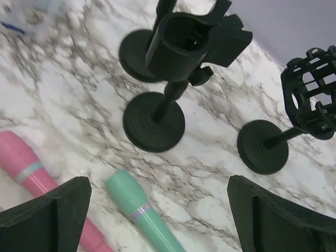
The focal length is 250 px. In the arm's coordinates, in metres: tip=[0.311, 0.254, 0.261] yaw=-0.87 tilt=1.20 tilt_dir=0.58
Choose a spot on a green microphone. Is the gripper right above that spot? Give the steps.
Green microphone: pixel (155, 239)
Going straight down, the gripper lands at: (119, 209)
Offset right in the picture: about 0.050 m
Offset up in the picture: about -0.041 m
Picture right, in the arm's axes = (cos(yaw), sin(yaw)) = (cos(-0.87), sin(-0.87)) = (0.645, -0.764)
Picture up, in the arm's axes = (-sin(yaw), cos(yaw)) = (0.764, 0.645)
Move = offset right * picture right + offset up * picture up = 0.050 * (0.645, -0.764) + (-0.041) * (0.764, 0.645) = (0.001, -0.065) m
New position = tip + move = (0.311, 0.254) + (0.001, -0.065) = (0.312, 0.189) m
Distance to move = sqrt(0.001^2 + (-0.065)^2) = 0.065 m
Lined up (within 0.02 m)? 0.065 >= 0.02, so no
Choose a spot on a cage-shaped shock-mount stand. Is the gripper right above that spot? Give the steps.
Cage-shaped shock-mount stand: pixel (319, 92)
Going straight down, the gripper lands at: (119, 209)
Offset right in the picture: about 0.218 m
Offset up in the picture: about 0.129 m
Picture right, in the arm's axes = (cos(yaw), sin(yaw)) = (cos(-0.87), sin(-0.87)) = (0.645, -0.764)
Picture up, in the arm's axes = (-sin(yaw), cos(yaw)) = (0.764, 0.645)
Move = offset right * picture right + offset up * picture up = 0.218 * (0.645, -0.764) + 0.129 * (0.764, 0.645) = (0.239, -0.083) m
New position = tip + move = (0.311, 0.254) + (0.239, -0.083) = (0.550, 0.171) m
Distance to move = sqrt(0.239^2 + (-0.083)^2) = 0.253 m
Lined up (within 0.02 m)? 0.253 >= 0.02, so no
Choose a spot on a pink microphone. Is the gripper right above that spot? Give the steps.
Pink microphone: pixel (42, 186)
Going straight down, the gripper lands at: (119, 209)
Offset right in the picture: about -0.105 m
Offset up in the picture: about 0.028 m
Picture right, in the arm's axes = (cos(yaw), sin(yaw)) = (cos(-0.87), sin(-0.87)) = (0.645, -0.764)
Picture up, in the arm's axes = (-sin(yaw), cos(yaw)) = (0.764, 0.645)
Move = offset right * picture right + offset up * picture up = -0.105 * (0.645, -0.764) + 0.028 * (0.764, 0.645) = (-0.046, 0.098) m
New position = tip + move = (0.311, 0.254) + (-0.046, 0.098) = (0.265, 0.352) m
Distance to move = sqrt((-0.046)^2 + 0.098^2) = 0.108 m
Lined up (within 0.02 m)? 0.108 >= 0.02, so no
